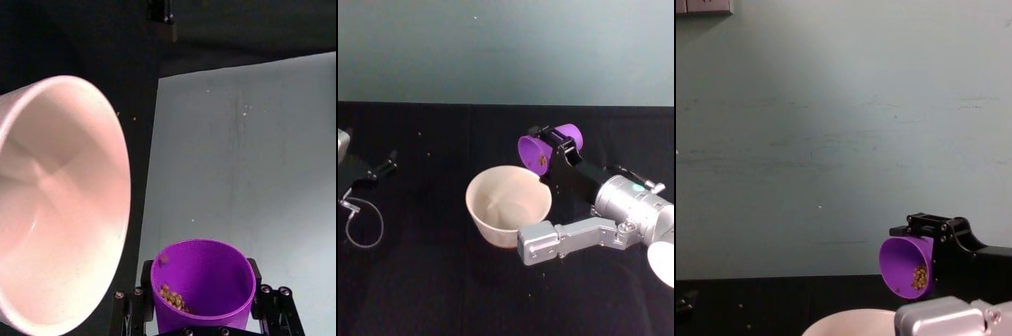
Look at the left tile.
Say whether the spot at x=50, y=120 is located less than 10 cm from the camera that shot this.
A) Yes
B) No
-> B
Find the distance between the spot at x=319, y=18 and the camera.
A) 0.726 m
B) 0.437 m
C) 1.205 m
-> A
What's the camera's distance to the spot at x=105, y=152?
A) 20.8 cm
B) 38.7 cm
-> A
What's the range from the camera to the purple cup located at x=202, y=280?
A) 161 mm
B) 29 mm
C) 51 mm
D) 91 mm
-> A
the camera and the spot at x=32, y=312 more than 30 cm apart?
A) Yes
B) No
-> B
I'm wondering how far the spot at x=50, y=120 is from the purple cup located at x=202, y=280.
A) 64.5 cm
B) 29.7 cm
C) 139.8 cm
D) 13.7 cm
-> D
